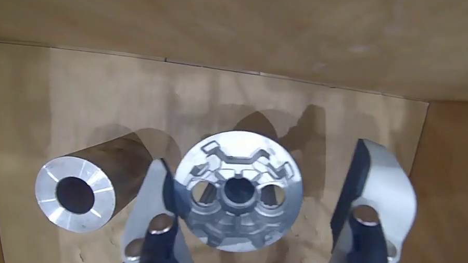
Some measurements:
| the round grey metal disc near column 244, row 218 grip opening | 5.2 cm |
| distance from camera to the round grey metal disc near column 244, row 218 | 10.9 cm |
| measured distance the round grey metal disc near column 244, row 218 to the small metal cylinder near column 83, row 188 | 8.7 cm |
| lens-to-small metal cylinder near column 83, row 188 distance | 12.7 cm |
